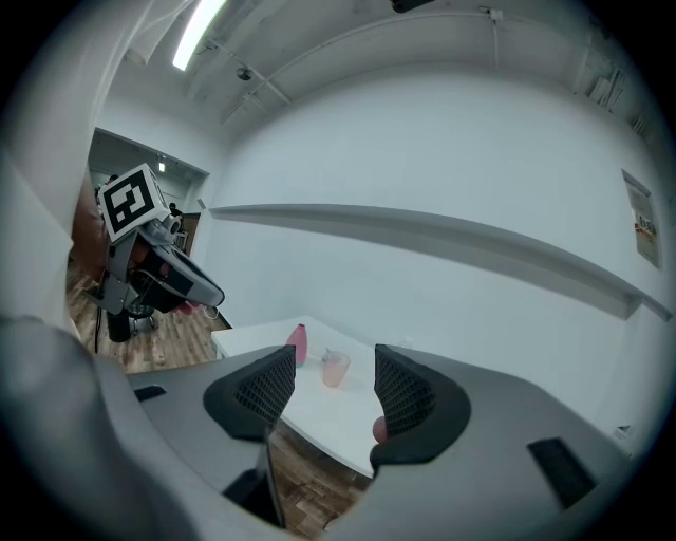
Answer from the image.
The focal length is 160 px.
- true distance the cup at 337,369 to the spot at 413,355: 43.9 centimetres
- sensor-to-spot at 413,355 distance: 8.6 centimetres
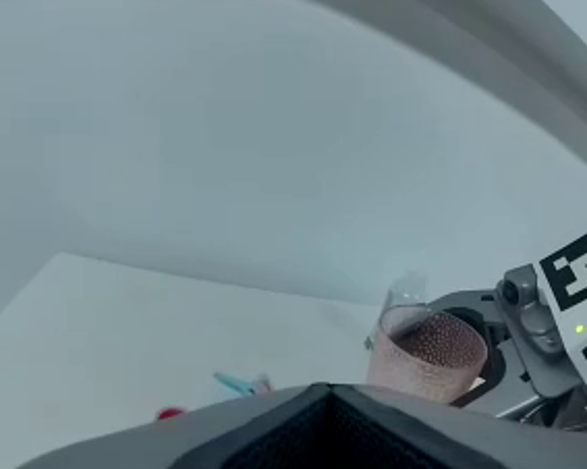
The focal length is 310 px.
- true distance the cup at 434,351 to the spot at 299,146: 46.0 centimetres
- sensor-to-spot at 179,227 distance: 61.5 centimetres
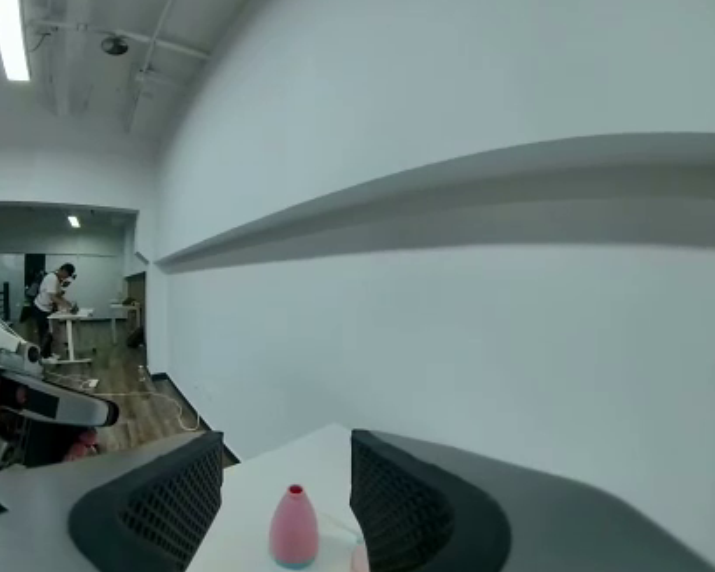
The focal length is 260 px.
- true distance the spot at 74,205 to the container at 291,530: 361.9 centimetres
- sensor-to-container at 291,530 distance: 29.8 centimetres
